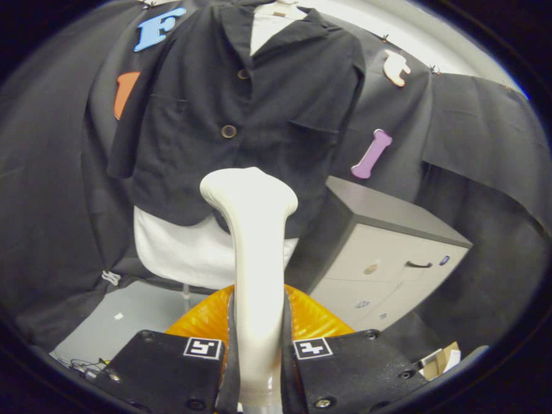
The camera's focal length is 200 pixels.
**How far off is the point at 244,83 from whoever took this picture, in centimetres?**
28 cm

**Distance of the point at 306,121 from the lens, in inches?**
13 in

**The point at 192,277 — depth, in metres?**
0.41 m

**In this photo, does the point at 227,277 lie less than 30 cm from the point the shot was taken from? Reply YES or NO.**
NO

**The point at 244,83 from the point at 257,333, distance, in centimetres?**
37 cm

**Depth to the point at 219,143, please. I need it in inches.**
12 in

